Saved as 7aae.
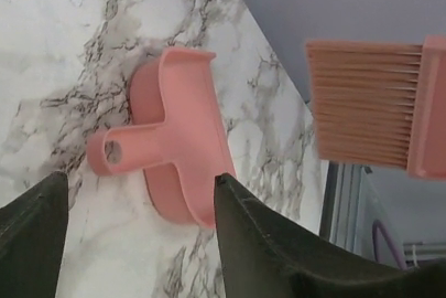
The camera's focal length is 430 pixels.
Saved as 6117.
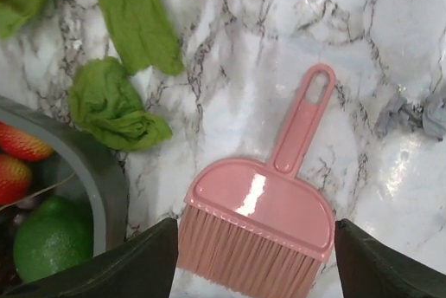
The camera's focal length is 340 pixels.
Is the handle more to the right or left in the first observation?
left

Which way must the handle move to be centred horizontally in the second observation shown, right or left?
left

